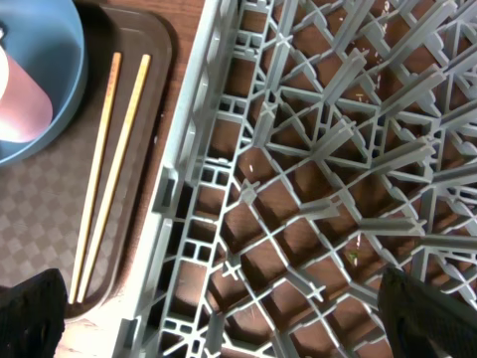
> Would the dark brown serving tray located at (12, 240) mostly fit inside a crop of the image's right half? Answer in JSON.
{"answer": "no"}
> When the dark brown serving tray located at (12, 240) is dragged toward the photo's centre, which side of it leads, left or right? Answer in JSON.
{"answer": "right"}
